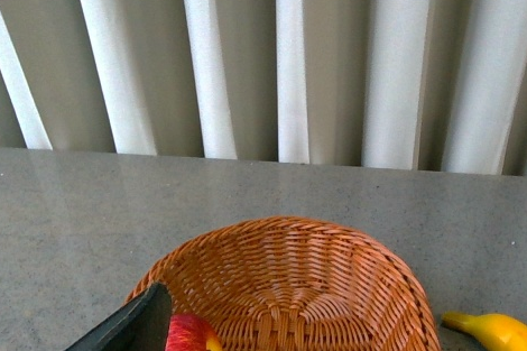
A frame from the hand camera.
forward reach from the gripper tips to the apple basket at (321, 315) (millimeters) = 222
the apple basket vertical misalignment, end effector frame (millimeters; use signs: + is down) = +217
